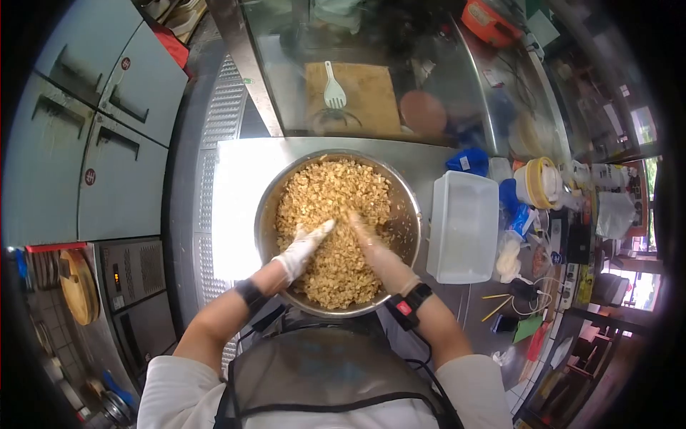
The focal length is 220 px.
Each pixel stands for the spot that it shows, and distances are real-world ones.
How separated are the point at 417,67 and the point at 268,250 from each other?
1.54m

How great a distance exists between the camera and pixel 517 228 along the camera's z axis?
56.6 centimetres

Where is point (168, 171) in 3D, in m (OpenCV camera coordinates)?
(-1.176, -0.269, 1.187)

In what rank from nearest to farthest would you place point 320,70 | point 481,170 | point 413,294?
point 413,294
point 481,170
point 320,70

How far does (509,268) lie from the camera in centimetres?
56.6

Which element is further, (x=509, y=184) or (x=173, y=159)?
(x=173, y=159)

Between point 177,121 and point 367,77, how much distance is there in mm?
1372

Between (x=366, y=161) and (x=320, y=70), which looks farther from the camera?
(x=320, y=70)

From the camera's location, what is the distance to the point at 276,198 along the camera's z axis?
1.560 ft

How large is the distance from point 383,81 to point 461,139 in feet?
1.50

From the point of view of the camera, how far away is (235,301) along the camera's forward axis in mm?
315

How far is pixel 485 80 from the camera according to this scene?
0.63 m

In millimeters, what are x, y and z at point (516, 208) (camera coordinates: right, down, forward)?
(642, -7, 594)

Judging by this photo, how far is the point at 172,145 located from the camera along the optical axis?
3.935ft

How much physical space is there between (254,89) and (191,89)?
1591mm

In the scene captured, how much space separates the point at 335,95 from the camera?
83.5 centimetres

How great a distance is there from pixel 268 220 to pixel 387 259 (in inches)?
10.55

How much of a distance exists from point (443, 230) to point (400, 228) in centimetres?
11.6

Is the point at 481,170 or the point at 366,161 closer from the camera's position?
the point at 366,161

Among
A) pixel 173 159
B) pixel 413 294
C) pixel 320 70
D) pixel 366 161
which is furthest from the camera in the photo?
pixel 173 159

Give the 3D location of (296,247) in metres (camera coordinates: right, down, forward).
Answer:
(-0.078, 0.071, 0.412)

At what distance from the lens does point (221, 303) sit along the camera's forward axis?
30.7 cm

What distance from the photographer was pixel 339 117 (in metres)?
0.83
